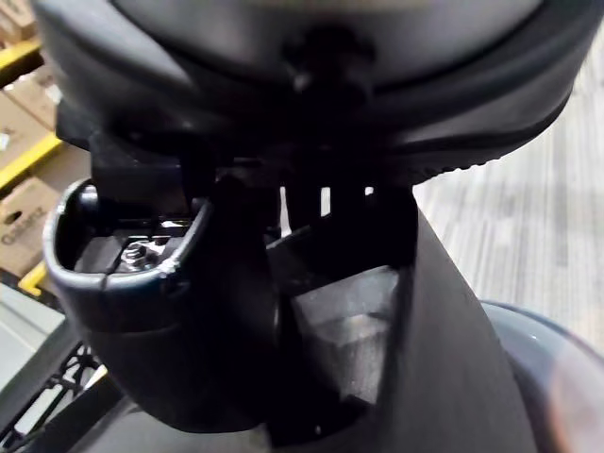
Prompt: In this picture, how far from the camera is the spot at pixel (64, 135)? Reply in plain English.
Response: The spot at pixel (64, 135) is at a depth of 2.6 inches.

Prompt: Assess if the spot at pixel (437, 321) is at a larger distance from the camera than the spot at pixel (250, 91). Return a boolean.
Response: true

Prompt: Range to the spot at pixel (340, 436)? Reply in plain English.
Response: The estimated depth of the spot at pixel (340, 436) from the camera is 2.3 inches.

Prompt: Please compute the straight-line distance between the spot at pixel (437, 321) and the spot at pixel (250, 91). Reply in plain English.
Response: A string stretched from the spot at pixel (437, 321) to the spot at pixel (250, 91) would measure 2.7 inches.

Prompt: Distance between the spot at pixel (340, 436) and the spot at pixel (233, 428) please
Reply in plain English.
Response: The segment joining the spot at pixel (340, 436) and the spot at pixel (233, 428) has a length of 0.9 inches.

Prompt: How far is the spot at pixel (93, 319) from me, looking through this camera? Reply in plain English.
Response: The camera's distance to the spot at pixel (93, 319) comes out to 1.9 inches.

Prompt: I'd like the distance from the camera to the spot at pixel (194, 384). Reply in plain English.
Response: In camera coordinates, the spot at pixel (194, 384) has a depth of 2.2 inches.

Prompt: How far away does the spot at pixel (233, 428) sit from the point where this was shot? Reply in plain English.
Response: The estimated depth of the spot at pixel (233, 428) from the camera is 2.5 inches.

